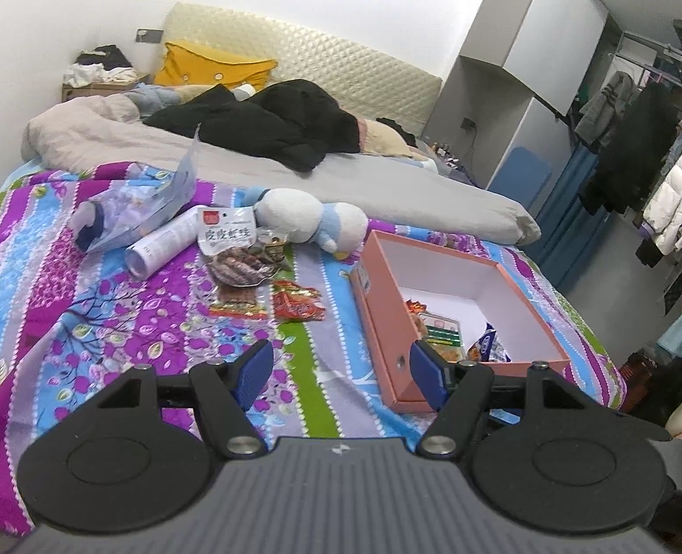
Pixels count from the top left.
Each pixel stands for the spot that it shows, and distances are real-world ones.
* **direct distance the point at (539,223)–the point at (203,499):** 117.0 in.
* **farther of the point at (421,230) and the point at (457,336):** The point at (421,230).
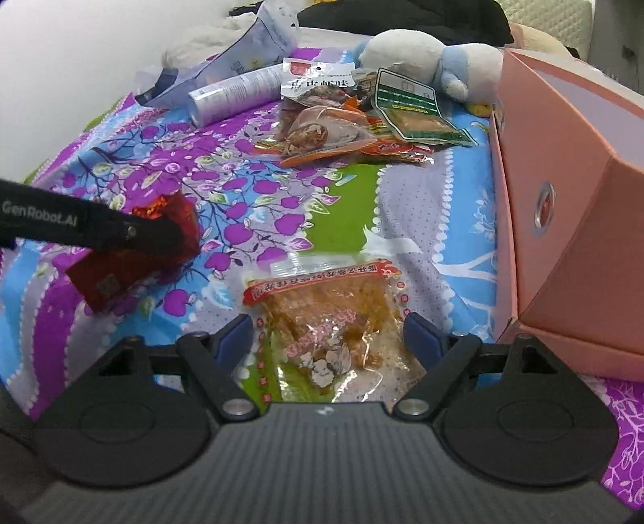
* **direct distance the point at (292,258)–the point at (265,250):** 0.8 in.
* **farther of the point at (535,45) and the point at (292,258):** The point at (535,45).
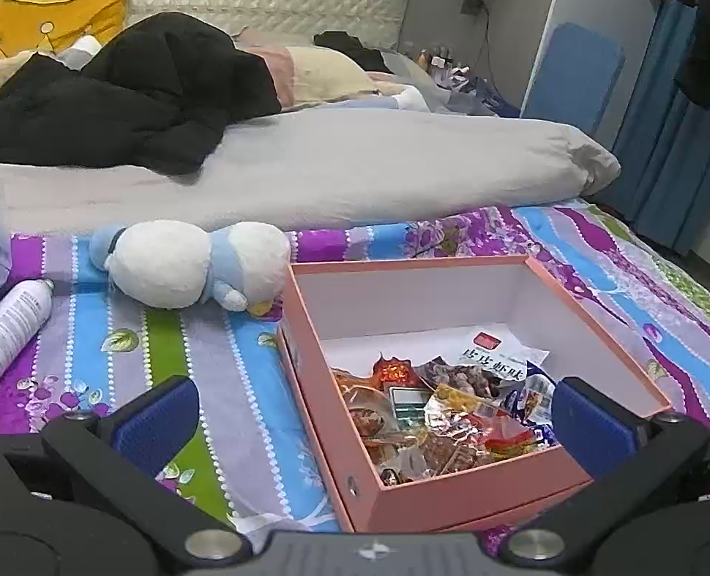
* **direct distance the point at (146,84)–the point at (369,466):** 34.0 in.
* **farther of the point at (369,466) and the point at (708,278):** The point at (708,278).
